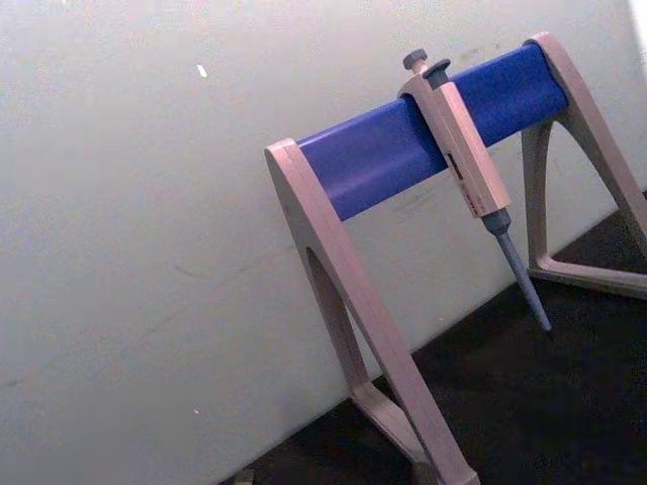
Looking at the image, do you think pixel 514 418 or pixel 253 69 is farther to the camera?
pixel 253 69

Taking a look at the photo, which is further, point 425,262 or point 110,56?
point 425,262

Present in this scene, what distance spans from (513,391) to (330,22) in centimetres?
35.4

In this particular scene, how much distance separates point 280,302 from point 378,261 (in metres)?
0.11

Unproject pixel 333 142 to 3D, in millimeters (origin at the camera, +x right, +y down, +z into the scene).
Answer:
(4, -50, 212)

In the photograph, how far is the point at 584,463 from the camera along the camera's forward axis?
0.726 feet

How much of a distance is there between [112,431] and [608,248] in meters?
0.53

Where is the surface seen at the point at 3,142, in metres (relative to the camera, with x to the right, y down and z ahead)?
(-0.251, -0.073, 0.307)

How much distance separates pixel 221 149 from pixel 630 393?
0.35 meters

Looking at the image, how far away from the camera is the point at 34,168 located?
31.7cm

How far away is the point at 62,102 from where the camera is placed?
316 mm

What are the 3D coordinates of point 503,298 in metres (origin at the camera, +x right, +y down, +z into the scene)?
(0.187, 0.065, 0.414)

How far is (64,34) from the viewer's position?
1.013ft

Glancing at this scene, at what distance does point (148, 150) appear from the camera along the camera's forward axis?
1.121 ft

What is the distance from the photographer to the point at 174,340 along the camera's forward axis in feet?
1.23

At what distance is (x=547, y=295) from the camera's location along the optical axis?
15.00 inches

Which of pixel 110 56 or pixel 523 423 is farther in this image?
pixel 110 56

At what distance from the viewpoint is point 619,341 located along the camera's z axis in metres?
0.29

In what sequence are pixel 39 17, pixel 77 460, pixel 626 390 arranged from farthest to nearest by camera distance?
1. pixel 77 460
2. pixel 39 17
3. pixel 626 390

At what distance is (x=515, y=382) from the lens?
302mm

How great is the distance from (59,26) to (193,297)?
0.804ft

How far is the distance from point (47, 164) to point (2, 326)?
140 millimetres

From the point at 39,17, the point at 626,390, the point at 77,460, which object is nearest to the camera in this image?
the point at 626,390
